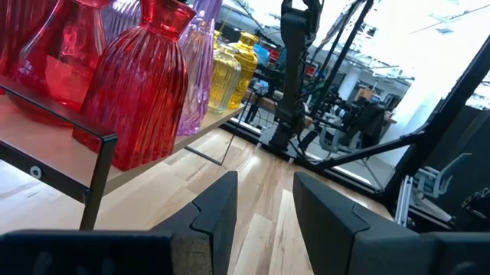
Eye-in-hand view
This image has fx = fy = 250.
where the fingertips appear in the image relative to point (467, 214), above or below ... Above.
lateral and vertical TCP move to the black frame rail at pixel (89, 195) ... 10 cm to the left; 2 cm down.
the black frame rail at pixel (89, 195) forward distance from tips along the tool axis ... 2 cm.
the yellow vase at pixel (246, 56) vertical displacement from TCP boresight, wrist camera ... 5 cm up.
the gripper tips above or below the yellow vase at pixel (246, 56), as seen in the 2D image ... Below.
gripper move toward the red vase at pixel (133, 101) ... 8 cm to the left; 2 cm up; 6 cm forward.
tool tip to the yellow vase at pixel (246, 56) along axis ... 32 cm.
